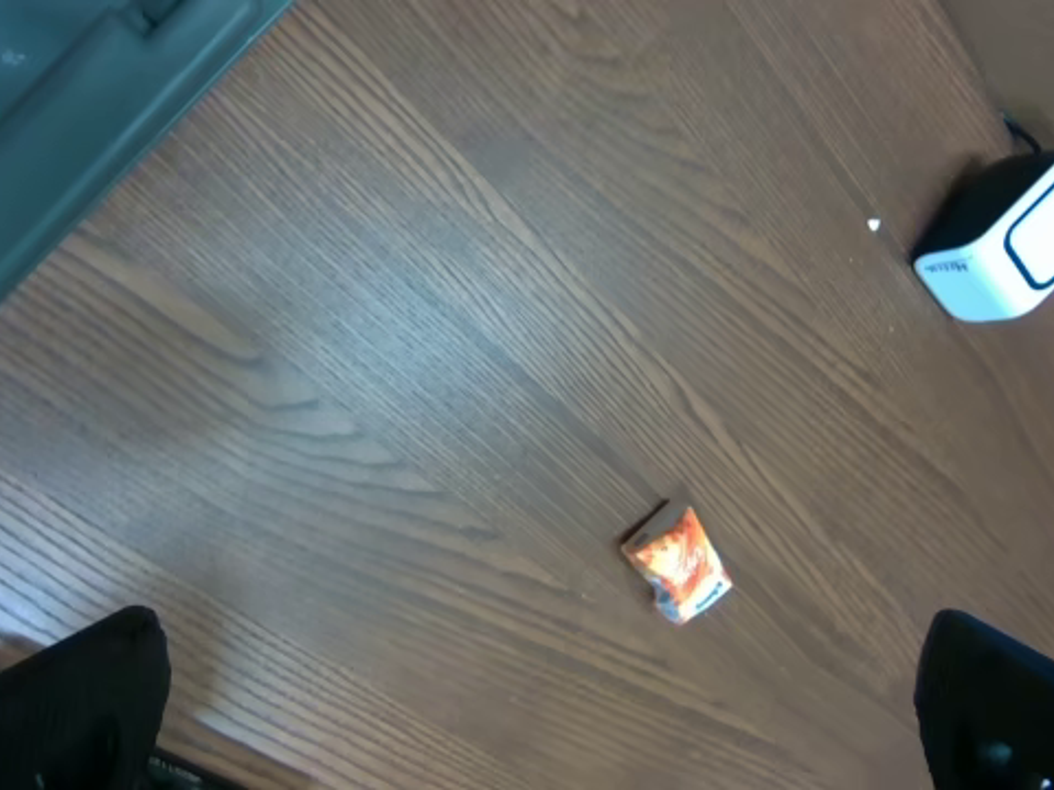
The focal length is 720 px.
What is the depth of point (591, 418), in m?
0.478
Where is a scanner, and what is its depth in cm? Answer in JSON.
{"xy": [1017, 235], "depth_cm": 53.0}
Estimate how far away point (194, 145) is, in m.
0.361
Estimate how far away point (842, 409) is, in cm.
57.0
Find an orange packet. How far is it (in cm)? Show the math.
Location: (677, 562)
Opposite edges: (650, 518), (707, 609)
Apparent size = √((707 - 650)² + (609 - 518)²) = 107 px
Real size ≈ 7.8 cm
Distance from the camera = focal length · real size / apparent size = 720 · 7.8 / 107 = 52.5 cm
